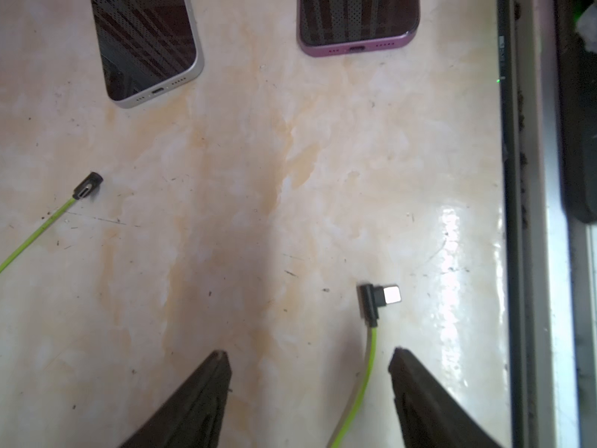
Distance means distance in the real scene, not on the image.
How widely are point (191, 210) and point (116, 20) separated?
0.477 ft

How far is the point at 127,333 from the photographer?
0.160 m

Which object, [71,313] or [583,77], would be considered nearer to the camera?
[583,77]

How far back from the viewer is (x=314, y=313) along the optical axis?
138 millimetres

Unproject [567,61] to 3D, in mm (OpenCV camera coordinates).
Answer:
(132, -74, 116)

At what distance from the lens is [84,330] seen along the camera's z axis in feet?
0.546

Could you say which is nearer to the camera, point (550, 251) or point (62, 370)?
point (550, 251)

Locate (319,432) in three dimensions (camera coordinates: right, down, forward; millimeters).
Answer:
(11, 101, 130)

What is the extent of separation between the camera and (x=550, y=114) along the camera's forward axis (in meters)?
0.122

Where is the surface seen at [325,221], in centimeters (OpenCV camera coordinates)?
(1.6, -0.1, 14.2)

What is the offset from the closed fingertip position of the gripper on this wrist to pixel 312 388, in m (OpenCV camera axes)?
(0.004, 0.032, 0.038)

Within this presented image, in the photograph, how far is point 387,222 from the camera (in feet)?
0.445

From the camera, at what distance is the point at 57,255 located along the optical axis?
17.8 centimetres

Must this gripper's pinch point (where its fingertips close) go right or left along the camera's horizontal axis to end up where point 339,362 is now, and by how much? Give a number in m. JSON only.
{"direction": "right", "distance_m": 0.018}

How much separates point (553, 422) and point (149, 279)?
22.2 centimetres

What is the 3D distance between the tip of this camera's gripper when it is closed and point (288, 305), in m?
0.047

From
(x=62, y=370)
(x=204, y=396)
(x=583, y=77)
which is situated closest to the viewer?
(x=204, y=396)

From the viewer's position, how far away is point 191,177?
163mm

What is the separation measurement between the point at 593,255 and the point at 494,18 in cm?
12.8

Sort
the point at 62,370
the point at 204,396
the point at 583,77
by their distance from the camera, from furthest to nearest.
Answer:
the point at 62,370, the point at 583,77, the point at 204,396

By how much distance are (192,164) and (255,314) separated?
3.82 inches

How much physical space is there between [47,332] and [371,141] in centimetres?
23.6

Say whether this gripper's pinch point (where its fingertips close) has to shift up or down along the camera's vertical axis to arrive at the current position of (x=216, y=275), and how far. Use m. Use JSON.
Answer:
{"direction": "up", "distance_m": 0.021}

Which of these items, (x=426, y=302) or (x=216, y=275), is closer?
(x=426, y=302)

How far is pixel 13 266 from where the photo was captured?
184mm

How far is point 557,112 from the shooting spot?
0.121 m

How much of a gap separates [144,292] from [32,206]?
0.363 feet
